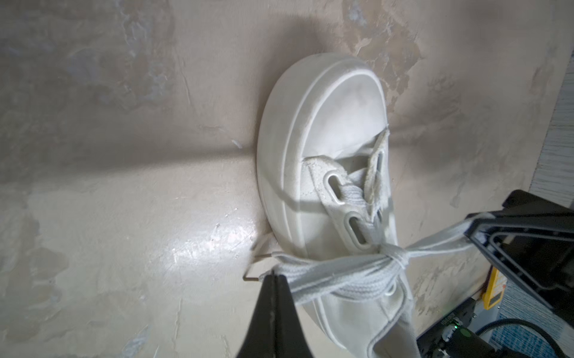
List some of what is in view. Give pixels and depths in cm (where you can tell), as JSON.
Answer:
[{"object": "knot", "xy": [396, 256], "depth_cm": 12.0}, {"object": "laces", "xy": [335, 268]}]

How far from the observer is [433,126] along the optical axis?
0.242 meters

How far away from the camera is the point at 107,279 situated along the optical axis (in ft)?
0.433

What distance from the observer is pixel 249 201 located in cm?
16.2

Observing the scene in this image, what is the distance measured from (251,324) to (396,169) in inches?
8.93

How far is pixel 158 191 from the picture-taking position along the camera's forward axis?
132mm

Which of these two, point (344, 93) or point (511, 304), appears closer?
point (344, 93)

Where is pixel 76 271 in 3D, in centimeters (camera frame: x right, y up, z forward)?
(-12.2, -5.7, 12.3)

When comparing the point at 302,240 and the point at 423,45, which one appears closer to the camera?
the point at 302,240

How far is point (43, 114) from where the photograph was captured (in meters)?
0.102

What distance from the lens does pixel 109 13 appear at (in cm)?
10.3

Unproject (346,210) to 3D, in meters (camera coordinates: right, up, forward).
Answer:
(0.048, -0.024, 0.135)

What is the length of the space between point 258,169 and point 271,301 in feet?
0.293

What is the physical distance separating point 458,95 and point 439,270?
0.886 feet

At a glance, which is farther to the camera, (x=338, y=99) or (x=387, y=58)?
(x=387, y=58)

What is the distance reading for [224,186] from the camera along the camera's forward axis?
5.90 inches

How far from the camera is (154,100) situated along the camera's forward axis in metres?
0.120

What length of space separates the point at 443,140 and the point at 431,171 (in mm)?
40
